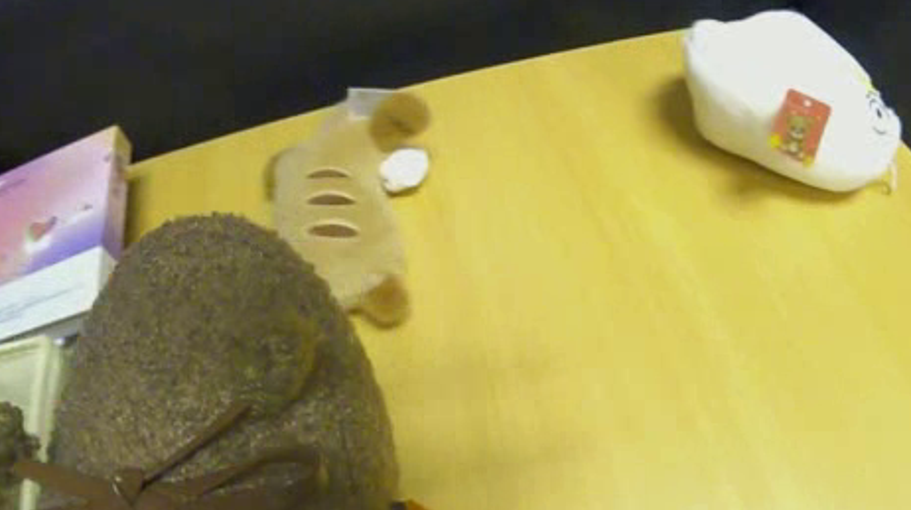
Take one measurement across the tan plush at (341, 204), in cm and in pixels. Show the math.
True size ≈ 9.7 cm
Opposite edges: (270, 197), (394, 210)
Apparent size = √((394 − 270)² + (210 − 197)²) = 125 px
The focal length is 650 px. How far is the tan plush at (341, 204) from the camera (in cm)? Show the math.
Depth = focal length × true size / apparent size = 650 × 9.7 / 125 = 50.4 cm
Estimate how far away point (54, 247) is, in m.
0.471
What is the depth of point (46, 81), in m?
0.643
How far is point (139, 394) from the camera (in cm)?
12.5
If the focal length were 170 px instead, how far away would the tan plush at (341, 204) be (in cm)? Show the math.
Depth = focal length × true size / apparent size = 170 × 9.7 / 125 = 13.2 cm
